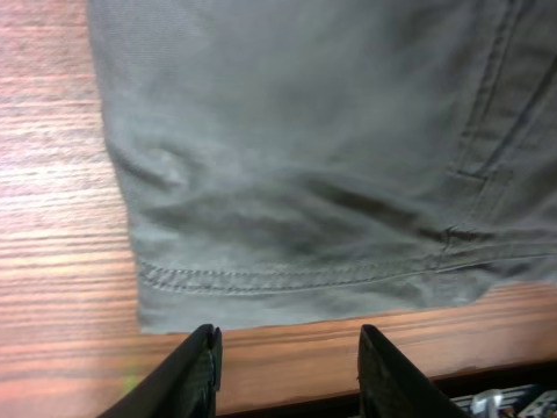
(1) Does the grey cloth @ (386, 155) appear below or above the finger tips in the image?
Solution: above
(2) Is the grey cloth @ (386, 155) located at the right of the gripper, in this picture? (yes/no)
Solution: yes
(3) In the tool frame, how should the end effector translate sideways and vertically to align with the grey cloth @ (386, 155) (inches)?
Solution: right: 1.7 and up: 0.8
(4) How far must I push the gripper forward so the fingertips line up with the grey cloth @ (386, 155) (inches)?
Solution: 3.5
